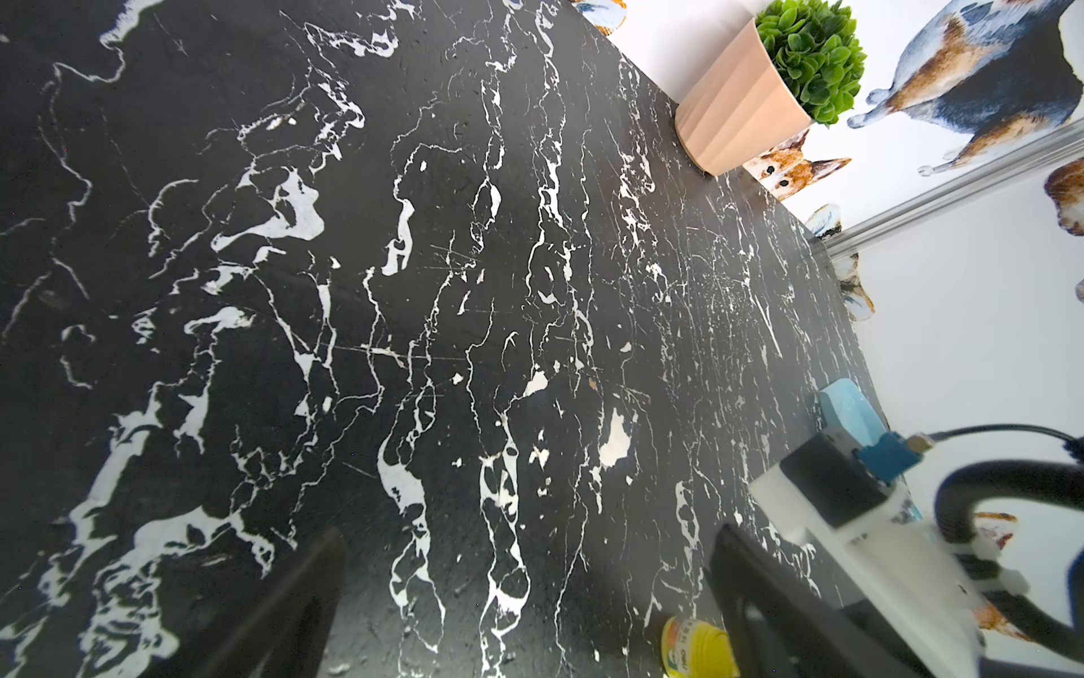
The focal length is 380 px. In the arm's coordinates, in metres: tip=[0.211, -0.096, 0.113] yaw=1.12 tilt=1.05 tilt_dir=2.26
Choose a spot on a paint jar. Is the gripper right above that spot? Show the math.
Paint jar: pixel (698, 655)
Where the gripper would land: (398, 534)
Offset right in the picture ≈ 0.174 m
Offset up in the picture ≈ -0.063 m
Picture right, in the arm's axes = (cos(yaw), sin(yaw)) = (cos(1.12), sin(1.12)) = (0.436, 0.900)
Picture up, in the arm's axes = (-sin(yaw), cos(yaw)) = (-0.900, 0.436)
Move = offset right · picture right + offset up · picture up = 0.174 · (0.436, 0.900) + (-0.063) · (-0.900, 0.436) = (0.133, 0.129) m
Goal = tip + move = (0.211, -0.096) + (0.133, 0.129) = (0.344, 0.033) m
Distance to move = √(0.133² + 0.129²) = 0.185 m
Lined up (within 0.02 m)? 0.185 ≥ 0.02, so no
